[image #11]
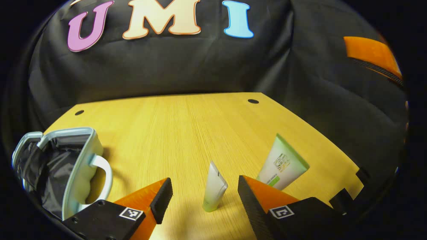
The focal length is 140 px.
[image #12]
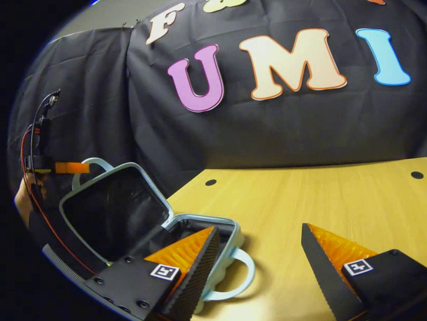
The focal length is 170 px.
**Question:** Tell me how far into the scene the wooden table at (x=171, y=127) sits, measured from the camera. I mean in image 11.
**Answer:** 383 mm, roughly.

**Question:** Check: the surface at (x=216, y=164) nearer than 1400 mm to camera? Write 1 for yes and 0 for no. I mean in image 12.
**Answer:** 1

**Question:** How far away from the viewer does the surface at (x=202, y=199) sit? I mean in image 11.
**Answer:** 192 mm or so.

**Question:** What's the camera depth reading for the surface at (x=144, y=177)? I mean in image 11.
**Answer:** I'd estimate 215 mm.

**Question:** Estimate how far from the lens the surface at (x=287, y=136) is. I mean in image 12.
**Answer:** Depth: 596 mm.

